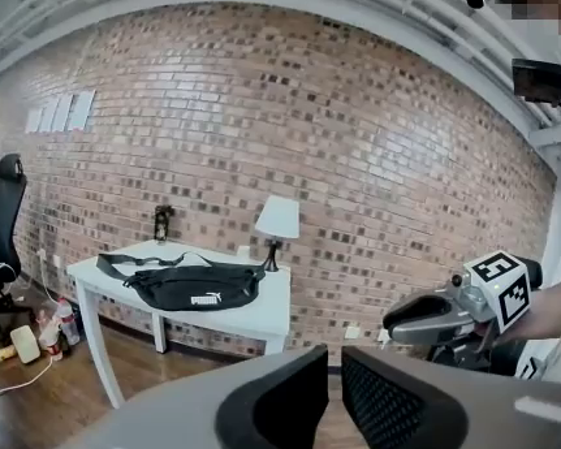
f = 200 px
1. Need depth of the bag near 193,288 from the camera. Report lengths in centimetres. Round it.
approx. 55 cm
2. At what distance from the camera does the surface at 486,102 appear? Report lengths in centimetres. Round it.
approx. 92 cm
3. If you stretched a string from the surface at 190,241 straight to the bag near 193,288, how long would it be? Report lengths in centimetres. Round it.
approx. 63 cm
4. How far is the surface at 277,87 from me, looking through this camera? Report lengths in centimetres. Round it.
approx. 103 cm
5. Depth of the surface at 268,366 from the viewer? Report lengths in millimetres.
approx. 79 mm
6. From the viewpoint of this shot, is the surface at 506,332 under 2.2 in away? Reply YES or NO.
NO
